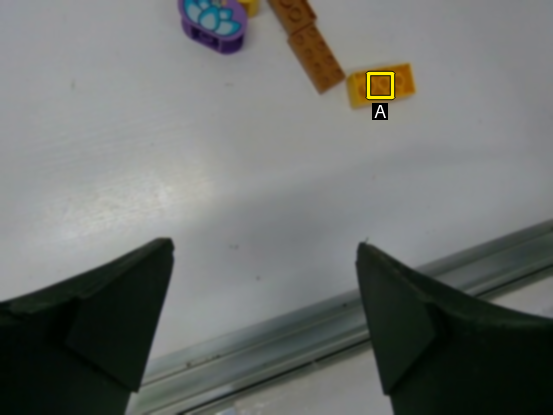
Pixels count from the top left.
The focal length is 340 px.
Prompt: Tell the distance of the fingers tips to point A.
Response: Approx. 27.3 cm.

